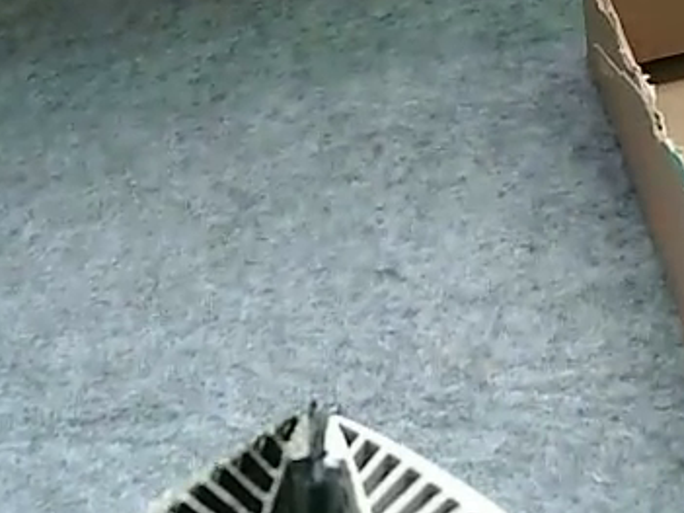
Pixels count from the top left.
Please report the distance between the lens and the point at [242, 474].
114 mm
What depth does the camera see the point at [408, 110] at?
303 mm
Seen from the camera, which is farther off, the point at [94, 127] or the point at [347, 233]?
The point at [94, 127]
